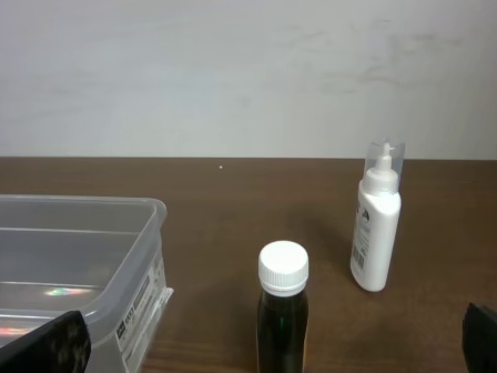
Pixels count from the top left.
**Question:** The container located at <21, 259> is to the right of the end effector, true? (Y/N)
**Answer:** N

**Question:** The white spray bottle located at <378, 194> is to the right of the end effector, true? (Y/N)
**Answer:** Y

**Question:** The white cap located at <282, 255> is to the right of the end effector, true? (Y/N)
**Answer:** Y

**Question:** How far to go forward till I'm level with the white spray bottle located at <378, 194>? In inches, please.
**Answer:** 7.9 inches

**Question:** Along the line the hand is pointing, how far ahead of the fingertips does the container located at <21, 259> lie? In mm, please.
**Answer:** 217 millimetres

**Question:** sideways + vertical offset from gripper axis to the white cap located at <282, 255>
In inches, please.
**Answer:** right 0.5 inches; down 1.9 inches

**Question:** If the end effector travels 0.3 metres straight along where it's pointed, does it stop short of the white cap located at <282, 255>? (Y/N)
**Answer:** N

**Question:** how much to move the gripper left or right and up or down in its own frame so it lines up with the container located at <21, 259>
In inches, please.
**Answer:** left 9.2 inches; down 4.9 inches

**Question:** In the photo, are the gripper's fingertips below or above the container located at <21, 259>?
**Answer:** below

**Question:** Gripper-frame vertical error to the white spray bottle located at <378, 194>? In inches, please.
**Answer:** down 2.0 inches

